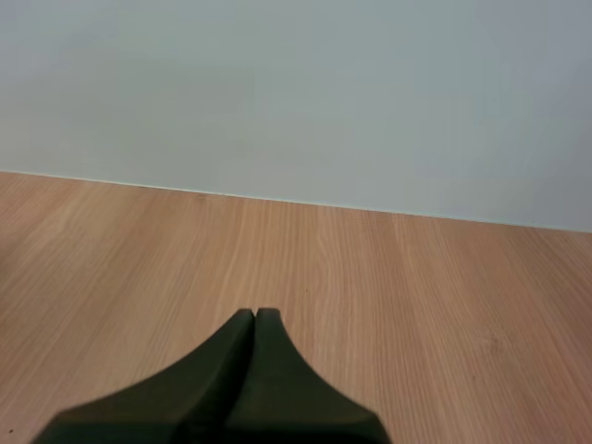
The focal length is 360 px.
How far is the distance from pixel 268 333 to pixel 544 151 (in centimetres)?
37.3

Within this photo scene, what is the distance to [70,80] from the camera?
0.33m

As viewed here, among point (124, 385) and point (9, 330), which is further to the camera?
point (9, 330)

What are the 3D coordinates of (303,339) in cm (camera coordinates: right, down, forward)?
(0.4, 8.6, 26.8)

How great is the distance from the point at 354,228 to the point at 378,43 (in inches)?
6.89

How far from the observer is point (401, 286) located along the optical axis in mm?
319

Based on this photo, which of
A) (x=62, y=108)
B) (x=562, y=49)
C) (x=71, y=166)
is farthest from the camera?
(x=71, y=166)

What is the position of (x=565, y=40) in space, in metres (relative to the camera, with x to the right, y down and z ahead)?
(0.220, -0.153, 0.293)

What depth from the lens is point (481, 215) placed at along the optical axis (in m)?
0.40

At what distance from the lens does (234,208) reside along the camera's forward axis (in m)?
0.39

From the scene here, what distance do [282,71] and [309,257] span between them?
17.0cm

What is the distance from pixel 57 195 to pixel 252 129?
22.1 centimetres

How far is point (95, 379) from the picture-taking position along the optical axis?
231mm

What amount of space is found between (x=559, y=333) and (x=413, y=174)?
0.19 m

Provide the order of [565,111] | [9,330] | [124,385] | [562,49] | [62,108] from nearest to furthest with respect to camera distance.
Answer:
[124,385], [9,330], [562,49], [565,111], [62,108]

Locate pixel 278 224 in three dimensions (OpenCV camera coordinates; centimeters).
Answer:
(-2.0, -0.1, 37.2)

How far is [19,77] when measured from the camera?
335 millimetres

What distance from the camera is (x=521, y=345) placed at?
0.922 feet

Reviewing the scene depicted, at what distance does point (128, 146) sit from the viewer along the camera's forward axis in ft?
1.23

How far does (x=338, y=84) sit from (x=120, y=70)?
0.20 meters

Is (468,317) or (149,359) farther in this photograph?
(468,317)

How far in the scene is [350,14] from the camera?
0.29 m

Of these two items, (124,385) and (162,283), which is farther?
(162,283)
